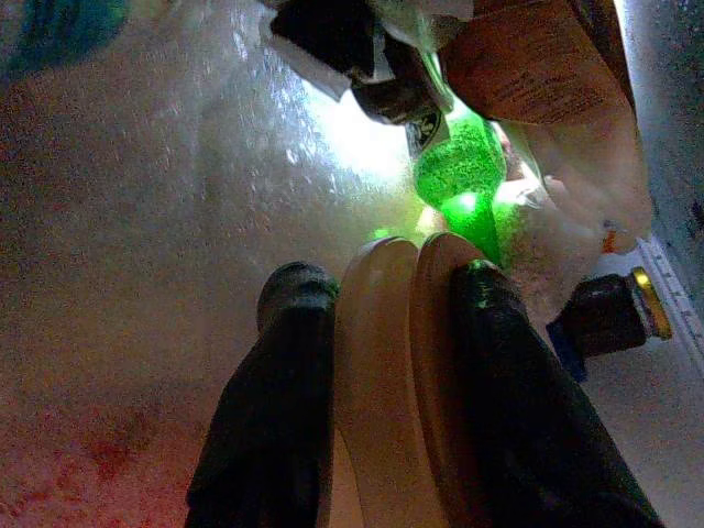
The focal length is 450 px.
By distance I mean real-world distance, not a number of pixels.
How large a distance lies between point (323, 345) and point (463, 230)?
0.881 feet

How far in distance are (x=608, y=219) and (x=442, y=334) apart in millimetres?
310

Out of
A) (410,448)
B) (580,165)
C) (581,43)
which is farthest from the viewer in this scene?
(580,165)

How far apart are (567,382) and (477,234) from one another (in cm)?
26.5

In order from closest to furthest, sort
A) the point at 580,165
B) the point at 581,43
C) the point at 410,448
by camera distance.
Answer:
the point at 410,448 < the point at 581,43 < the point at 580,165

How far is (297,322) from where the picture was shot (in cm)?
7.4

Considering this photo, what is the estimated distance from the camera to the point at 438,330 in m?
0.07

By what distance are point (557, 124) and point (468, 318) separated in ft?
0.74

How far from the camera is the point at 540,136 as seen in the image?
274 millimetres

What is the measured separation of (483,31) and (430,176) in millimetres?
119

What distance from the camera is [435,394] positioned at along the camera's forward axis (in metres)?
0.07

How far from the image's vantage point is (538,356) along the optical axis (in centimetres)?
6.3

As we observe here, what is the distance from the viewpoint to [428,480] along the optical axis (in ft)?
0.20

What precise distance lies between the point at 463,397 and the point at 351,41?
0.19m

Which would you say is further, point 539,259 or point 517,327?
point 539,259

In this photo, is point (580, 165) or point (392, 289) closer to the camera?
point (392, 289)

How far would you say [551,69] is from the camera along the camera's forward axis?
222 millimetres

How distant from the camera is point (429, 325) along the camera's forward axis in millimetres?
74

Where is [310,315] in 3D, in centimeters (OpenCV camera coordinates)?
(-0.8, 0.9, 7.6)

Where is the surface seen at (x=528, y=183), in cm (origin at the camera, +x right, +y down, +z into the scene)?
(12.7, -5.8, 32.9)

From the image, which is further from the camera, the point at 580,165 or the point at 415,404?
the point at 580,165

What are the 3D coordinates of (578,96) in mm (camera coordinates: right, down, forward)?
(115, -86, 230)

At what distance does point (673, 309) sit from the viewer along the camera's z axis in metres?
0.43
